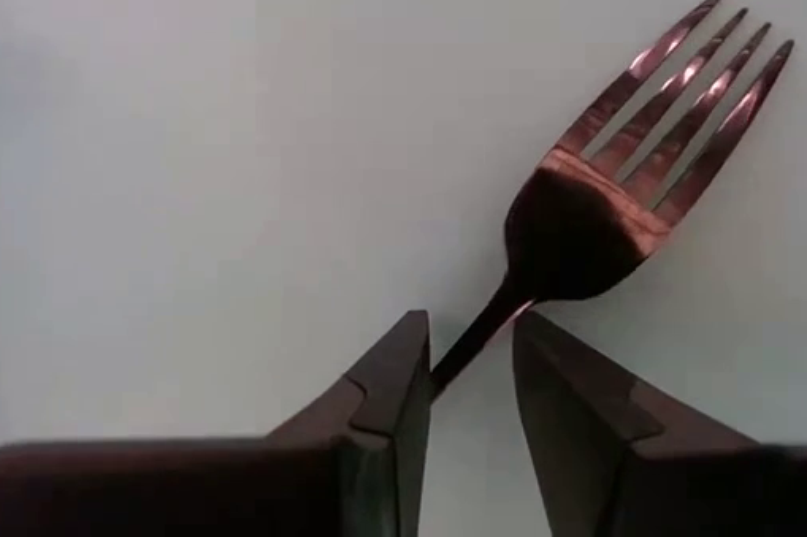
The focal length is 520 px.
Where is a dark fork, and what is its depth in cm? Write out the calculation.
Location: (588, 222)
Opposite edges: (542, 161), (654, 250)
Span in pixels = √((654 - 542)² + (250 - 161)²) = 143 px
Physical span ≈ 2.7 cm
Depth = focal length × physical span / span in pixels = 520 × 2.7 / 143 = 9.8 cm
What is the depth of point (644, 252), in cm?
9.6
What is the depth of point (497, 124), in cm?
11.5
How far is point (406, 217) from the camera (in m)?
0.12
